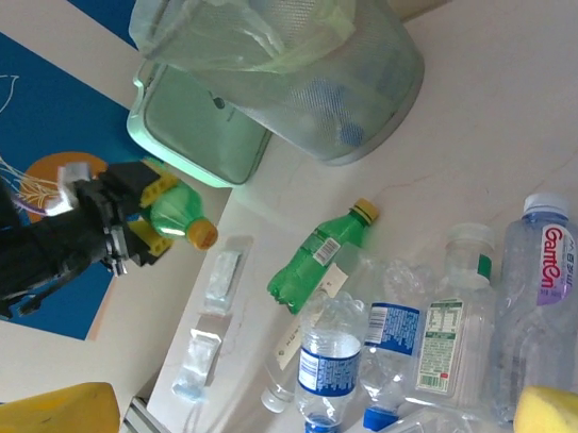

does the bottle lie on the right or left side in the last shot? right
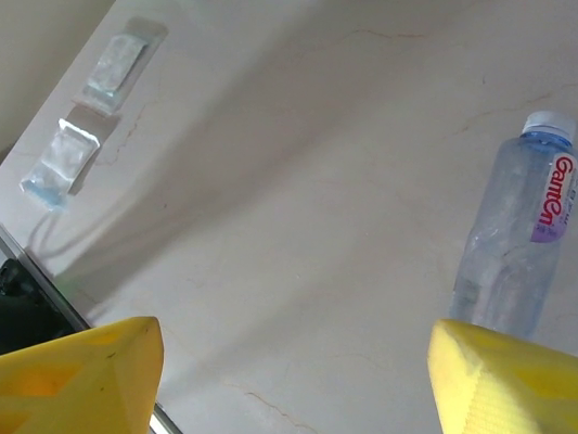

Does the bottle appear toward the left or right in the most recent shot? right
